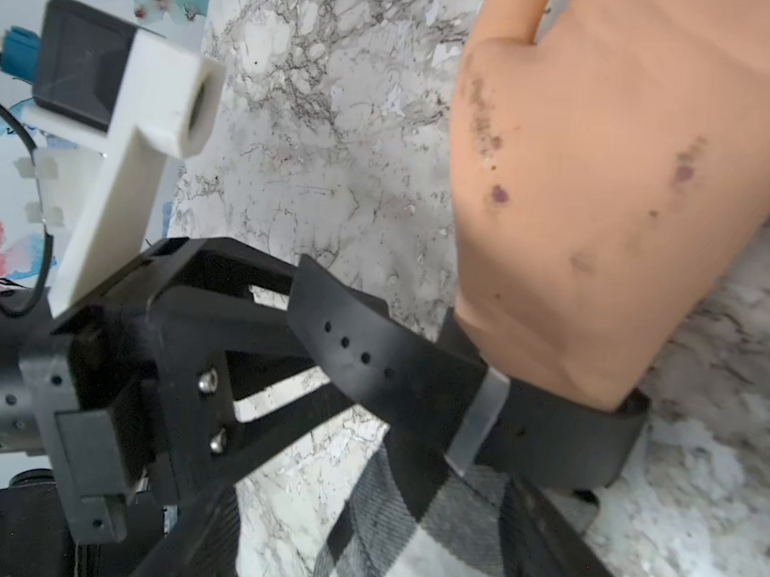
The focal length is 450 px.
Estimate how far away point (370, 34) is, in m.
0.26
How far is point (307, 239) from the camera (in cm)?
28.5
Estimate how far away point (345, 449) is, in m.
0.23
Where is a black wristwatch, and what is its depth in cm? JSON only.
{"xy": [489, 420], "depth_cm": 10.3}
